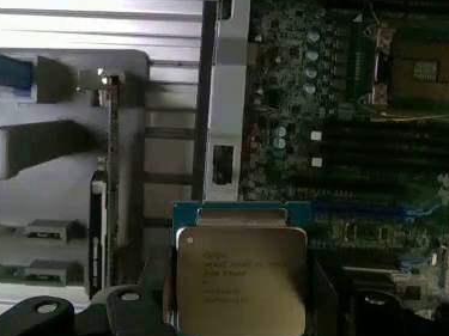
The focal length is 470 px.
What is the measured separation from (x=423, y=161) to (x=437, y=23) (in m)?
0.112

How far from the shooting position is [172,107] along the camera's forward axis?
0.403 m

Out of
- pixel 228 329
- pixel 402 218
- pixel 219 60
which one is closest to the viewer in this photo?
pixel 228 329

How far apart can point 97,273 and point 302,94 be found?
20.9 centimetres

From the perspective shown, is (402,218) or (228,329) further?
(402,218)

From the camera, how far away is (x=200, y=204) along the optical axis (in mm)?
150

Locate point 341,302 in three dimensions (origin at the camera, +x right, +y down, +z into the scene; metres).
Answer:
(0.027, 0.031, 0.112)

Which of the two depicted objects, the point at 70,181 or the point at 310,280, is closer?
the point at 310,280

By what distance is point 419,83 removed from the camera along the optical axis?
14.99 inches

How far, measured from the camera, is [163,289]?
114 mm

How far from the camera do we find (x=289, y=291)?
138 millimetres

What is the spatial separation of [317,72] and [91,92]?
0.620 ft

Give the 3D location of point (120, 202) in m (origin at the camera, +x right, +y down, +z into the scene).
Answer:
(-0.090, 0.030, 0.407)

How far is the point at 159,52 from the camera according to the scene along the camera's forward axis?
0.396 metres

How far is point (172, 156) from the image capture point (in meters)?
0.408

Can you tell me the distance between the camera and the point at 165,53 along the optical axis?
1.301 ft

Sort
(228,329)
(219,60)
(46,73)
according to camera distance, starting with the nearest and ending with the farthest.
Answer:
1. (228,329)
2. (219,60)
3. (46,73)

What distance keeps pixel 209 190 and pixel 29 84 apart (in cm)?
20.2

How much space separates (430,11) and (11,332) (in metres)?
0.383

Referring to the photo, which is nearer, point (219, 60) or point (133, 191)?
point (219, 60)

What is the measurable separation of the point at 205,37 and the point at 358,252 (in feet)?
0.711

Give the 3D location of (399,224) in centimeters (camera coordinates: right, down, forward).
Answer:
(14.3, 4.6, 39.8)

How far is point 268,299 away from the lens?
0.453ft
